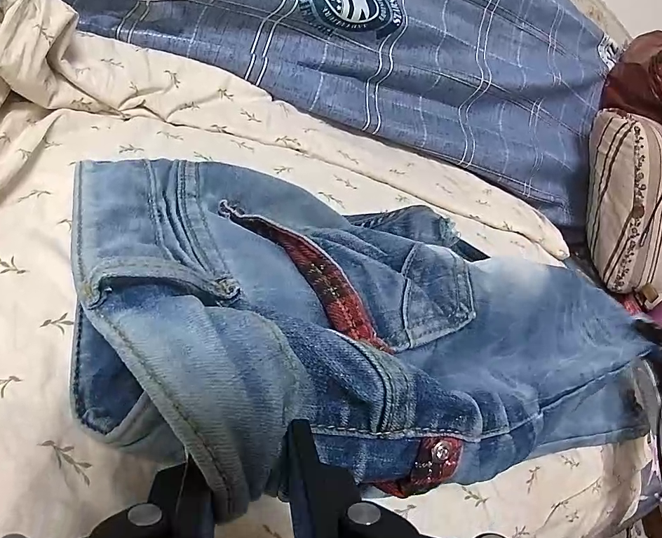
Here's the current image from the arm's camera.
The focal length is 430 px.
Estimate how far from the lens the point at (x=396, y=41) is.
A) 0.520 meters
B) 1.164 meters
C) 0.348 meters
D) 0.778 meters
A)
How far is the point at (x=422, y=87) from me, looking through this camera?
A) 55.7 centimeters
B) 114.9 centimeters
A)
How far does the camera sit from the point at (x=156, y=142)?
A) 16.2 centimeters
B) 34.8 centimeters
B)
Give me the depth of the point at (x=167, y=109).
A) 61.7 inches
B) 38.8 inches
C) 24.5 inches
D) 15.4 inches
D)
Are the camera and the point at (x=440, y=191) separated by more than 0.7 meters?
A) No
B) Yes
A)
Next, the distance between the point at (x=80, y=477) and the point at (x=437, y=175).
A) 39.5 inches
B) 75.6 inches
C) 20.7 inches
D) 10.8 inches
C)
